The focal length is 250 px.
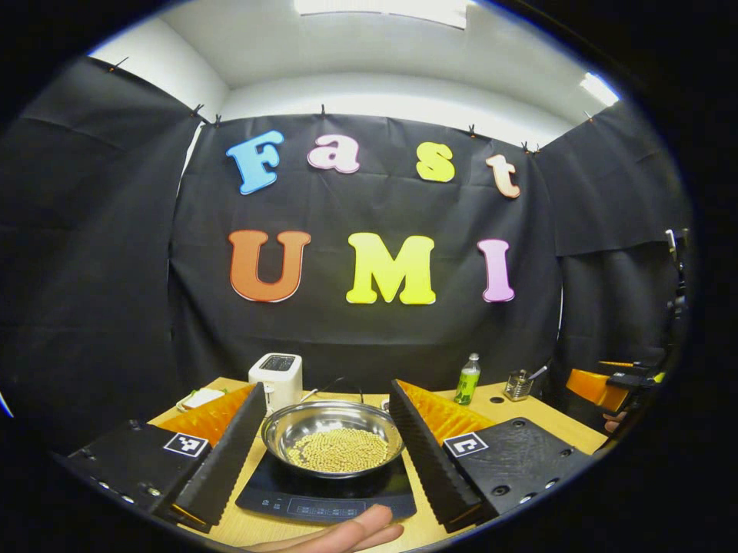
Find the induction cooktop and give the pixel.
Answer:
(324, 495)

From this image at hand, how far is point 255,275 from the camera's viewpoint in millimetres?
779

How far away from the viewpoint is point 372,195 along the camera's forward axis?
885 mm

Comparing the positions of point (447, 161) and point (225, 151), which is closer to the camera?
point (225, 151)

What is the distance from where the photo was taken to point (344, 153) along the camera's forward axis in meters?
0.867

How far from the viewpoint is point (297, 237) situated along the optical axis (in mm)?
825

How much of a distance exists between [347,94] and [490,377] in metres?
1.622

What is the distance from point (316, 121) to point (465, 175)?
27.58 inches

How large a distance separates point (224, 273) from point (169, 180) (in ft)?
1.587

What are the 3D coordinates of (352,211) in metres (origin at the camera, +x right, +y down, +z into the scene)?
(-0.056, -0.271, 0.872)

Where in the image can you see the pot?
[334,443]

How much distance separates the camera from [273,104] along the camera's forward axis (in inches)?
34.34

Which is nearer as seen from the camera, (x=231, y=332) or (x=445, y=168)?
(x=231, y=332)

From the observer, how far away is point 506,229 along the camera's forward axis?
0.942 meters

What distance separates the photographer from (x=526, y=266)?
3.056 feet

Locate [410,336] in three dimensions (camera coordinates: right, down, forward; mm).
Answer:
(154, 242, 845)

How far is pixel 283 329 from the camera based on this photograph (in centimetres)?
77.7

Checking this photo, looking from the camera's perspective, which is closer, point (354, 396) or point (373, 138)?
point (354, 396)

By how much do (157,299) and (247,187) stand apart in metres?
0.580
